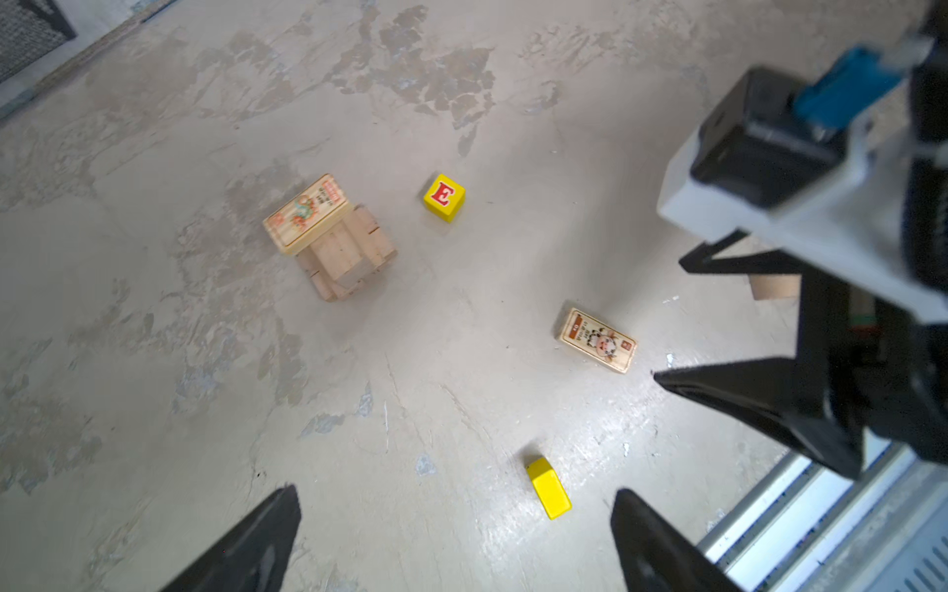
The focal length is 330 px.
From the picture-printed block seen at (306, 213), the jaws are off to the right as seen in the photo.
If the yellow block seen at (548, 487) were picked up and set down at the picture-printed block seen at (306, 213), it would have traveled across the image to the left.
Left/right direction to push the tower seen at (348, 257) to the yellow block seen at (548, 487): right.
